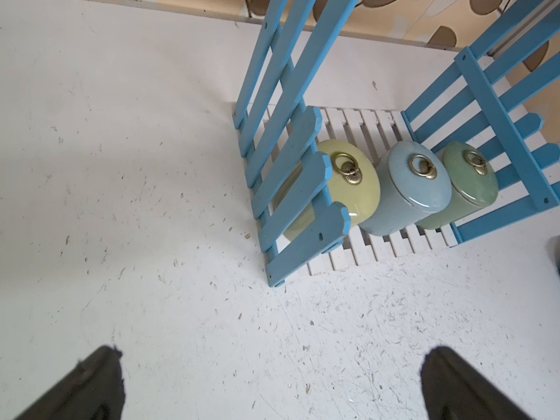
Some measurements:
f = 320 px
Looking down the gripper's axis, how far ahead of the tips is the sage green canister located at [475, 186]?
0.250 meters.
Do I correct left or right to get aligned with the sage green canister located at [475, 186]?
Right.
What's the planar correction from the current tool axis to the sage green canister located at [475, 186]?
Right by 0.224 meters and down by 0.074 meters.
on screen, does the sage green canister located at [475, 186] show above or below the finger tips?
Above.
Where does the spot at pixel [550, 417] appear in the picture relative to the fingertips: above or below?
Below.
